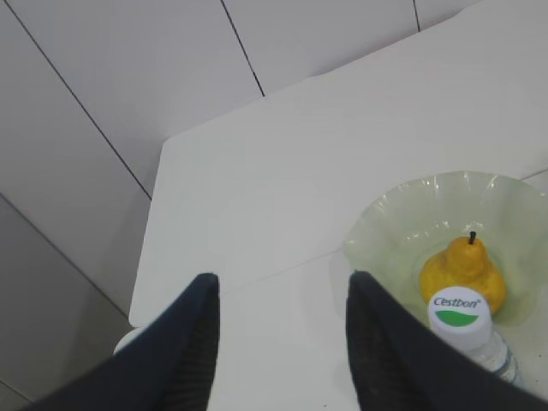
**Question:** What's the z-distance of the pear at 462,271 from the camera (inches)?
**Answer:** Close to 15.0 inches.

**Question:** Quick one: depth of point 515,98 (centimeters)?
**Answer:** Looks like 66.8 centimeters.

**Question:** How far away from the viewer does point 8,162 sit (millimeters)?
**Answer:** Point 8,162 sits about 1049 millimeters away.

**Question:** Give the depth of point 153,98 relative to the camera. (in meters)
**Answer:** I'd estimate 1.017 meters.

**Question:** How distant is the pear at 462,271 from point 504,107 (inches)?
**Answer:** 15.5 inches or so.

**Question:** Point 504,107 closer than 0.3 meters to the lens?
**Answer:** No.

